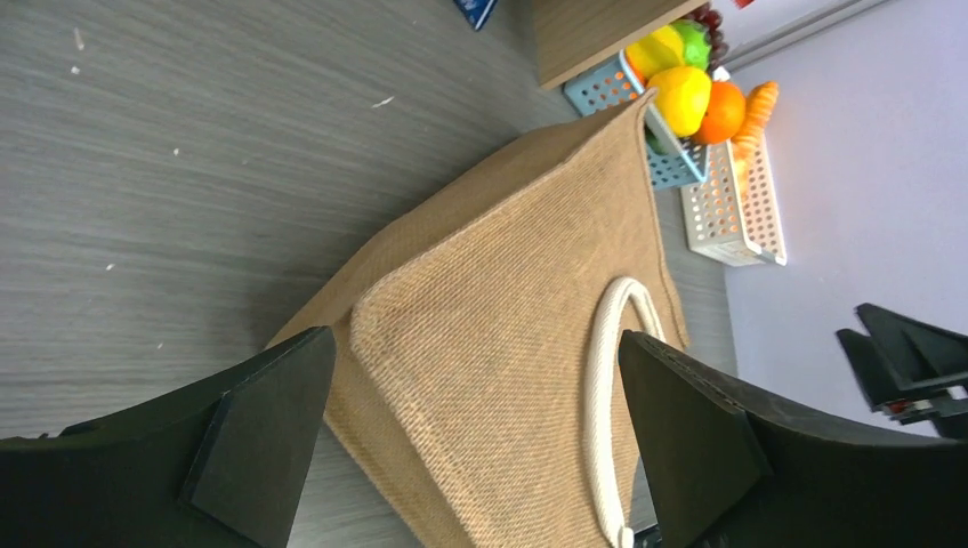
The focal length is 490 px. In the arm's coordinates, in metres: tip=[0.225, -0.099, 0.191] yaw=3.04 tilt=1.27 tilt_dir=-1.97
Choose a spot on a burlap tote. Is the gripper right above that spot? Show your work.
Burlap tote: at (458, 303)
Going straight down, the gripper lands at: (359, 355)
Error right in the picture ≈ 0.048 m
Error up in the picture ≈ 0.029 m
Picture right, in the arm's axes = (cos(yaw), sin(yaw)) = (cos(3.04), sin(3.04)) = (-0.995, 0.101)
Picture up, in the arm's axes = (-sin(yaw), cos(yaw)) = (-0.101, -0.995)
Move = error right * picture right + error up * picture up = 0.048 * (-0.995, 0.101) + 0.029 * (-0.101, -0.995) = (-0.051, -0.024) m
Goal = tip + move = (0.225, -0.099) + (-0.051, -0.024) = (0.174, -0.123) m
Length of the move = sqrt((-0.051)^2 + (-0.024)^2) = 0.056 m
Lined up (within 0.02 m)? 0.056 >= 0.02, so no
